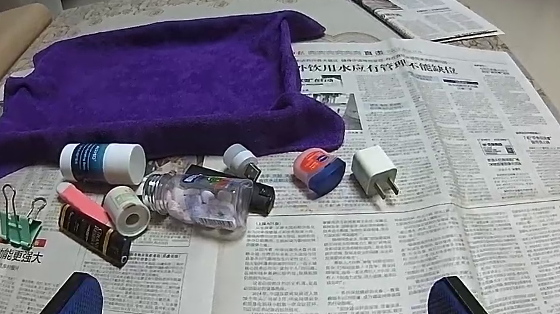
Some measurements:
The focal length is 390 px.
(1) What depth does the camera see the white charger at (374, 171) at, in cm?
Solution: Approx. 29.3 cm
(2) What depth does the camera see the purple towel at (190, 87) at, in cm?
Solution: Approx. 41.6 cm
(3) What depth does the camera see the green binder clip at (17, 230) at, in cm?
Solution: Approx. 29.6 cm
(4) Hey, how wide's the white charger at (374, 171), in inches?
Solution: Approx. 1.3 in
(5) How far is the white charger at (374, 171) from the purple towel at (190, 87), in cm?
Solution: Approx. 22.9 cm
